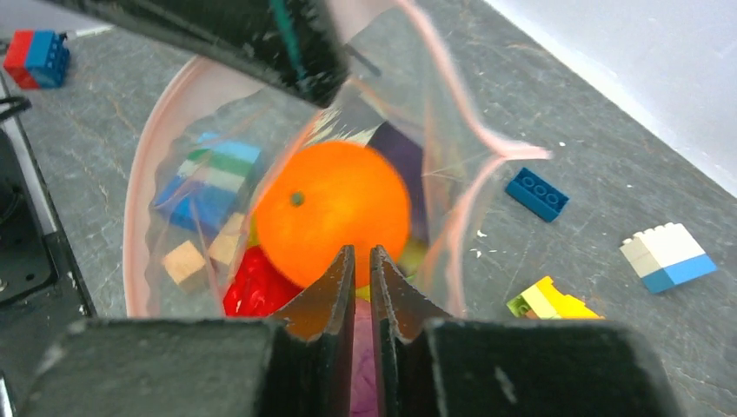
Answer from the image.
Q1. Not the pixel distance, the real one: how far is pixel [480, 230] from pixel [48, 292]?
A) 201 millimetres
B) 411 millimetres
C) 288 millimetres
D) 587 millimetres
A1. B

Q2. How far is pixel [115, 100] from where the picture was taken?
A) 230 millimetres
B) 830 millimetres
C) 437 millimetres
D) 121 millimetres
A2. C

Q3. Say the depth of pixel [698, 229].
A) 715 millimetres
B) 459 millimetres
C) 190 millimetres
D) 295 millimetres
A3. B

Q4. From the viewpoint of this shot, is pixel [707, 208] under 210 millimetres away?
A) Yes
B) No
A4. B

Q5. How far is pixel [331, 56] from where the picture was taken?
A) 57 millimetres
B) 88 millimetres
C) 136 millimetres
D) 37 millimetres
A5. B

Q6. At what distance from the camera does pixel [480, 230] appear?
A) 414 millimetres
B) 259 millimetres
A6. A

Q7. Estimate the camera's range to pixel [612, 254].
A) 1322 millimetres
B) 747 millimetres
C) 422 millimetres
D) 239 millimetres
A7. C

